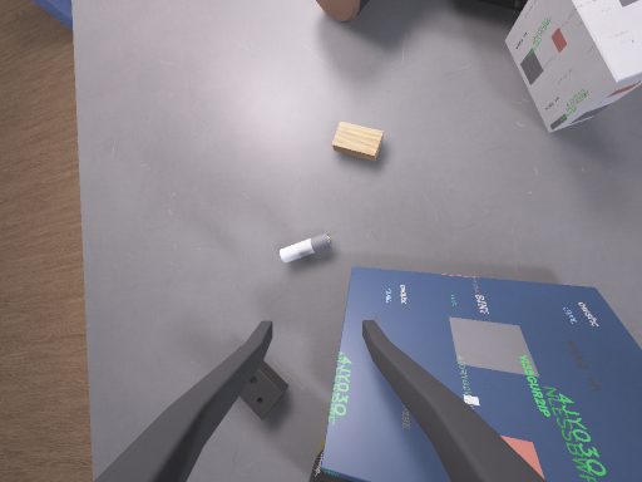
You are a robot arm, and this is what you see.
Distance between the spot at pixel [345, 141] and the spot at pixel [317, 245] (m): 0.102
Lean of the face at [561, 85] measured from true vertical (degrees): 0
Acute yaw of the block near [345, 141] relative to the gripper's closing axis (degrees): 21
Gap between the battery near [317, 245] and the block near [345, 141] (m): 0.081
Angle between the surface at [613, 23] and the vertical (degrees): 90
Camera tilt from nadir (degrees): 14
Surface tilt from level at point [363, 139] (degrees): 0
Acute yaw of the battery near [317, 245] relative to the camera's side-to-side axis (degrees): 19
